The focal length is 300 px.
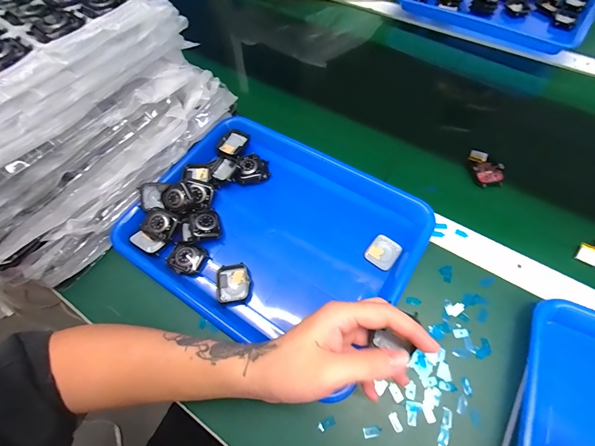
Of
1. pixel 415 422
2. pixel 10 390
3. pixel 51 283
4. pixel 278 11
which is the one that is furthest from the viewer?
pixel 278 11

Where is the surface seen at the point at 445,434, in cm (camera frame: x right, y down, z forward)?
(14.0, 19.9, 27.7)

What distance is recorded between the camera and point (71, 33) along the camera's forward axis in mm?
280

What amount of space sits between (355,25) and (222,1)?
369 mm

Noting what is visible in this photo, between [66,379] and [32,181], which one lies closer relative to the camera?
[66,379]

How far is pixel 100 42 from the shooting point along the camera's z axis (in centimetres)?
30.0

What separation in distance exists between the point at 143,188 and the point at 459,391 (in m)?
0.425

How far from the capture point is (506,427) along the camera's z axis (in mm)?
274

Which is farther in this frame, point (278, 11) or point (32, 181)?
point (278, 11)

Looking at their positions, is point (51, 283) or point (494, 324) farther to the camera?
point (51, 283)

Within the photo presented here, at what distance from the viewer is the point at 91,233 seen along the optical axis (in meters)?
0.355

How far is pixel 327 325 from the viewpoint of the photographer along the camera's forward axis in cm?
22.8

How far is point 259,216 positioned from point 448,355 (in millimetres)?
279

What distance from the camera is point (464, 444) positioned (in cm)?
27.3

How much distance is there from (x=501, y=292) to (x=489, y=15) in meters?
0.543

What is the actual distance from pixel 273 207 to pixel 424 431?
30.3 cm

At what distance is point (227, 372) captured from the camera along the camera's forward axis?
0.233 metres

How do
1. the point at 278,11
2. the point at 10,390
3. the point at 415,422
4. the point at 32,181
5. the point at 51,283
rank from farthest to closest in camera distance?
1. the point at 278,11
2. the point at 51,283
3. the point at 32,181
4. the point at 415,422
5. the point at 10,390

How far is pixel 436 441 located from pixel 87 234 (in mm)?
427

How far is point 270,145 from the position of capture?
418 mm

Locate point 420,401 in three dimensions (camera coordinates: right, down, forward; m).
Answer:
(0.122, 0.177, 0.292)

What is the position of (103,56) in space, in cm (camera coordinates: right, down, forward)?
(-19.8, -17.1, 30.8)

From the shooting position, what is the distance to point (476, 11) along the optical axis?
1.821ft
